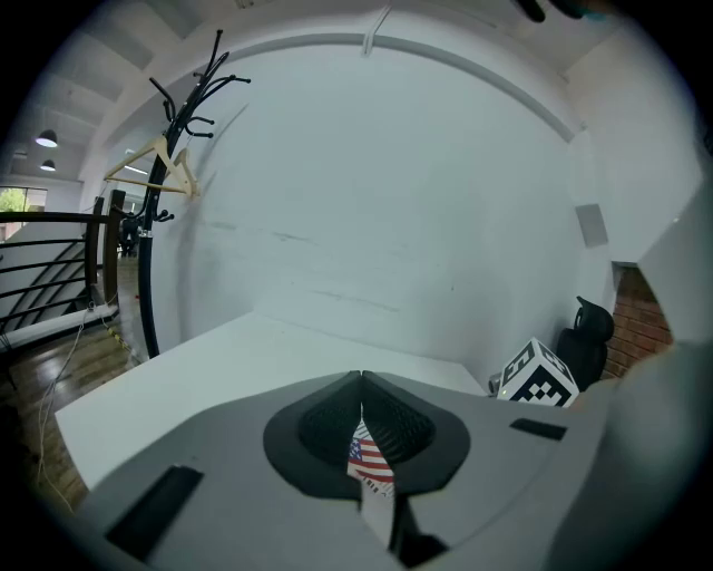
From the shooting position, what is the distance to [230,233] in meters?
0.512

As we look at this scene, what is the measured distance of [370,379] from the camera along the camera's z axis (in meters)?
0.093

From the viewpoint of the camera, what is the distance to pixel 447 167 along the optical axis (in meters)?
0.468

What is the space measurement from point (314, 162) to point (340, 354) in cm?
60.8

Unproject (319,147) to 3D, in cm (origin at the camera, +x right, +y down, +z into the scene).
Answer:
(-13.6, -46.9, 46.7)

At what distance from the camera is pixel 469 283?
20.35 inches

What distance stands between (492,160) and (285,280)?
0.895m

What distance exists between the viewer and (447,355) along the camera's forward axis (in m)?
0.547

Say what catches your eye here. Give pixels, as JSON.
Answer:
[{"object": "black coat stand", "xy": [146, 279]}]

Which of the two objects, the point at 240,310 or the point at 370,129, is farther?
the point at 240,310

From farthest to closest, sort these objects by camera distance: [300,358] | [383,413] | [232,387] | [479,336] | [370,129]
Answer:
[479,336] → [370,129] → [300,358] → [232,387] → [383,413]

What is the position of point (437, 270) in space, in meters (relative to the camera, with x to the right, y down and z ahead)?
(0.250, -0.052, 0.512)

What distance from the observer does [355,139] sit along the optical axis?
0.462 meters

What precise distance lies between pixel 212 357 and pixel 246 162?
656mm

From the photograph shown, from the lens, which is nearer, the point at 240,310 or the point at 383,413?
the point at 383,413

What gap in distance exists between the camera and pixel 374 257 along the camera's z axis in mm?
510

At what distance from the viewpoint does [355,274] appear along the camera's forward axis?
518mm

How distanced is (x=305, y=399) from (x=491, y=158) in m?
0.859
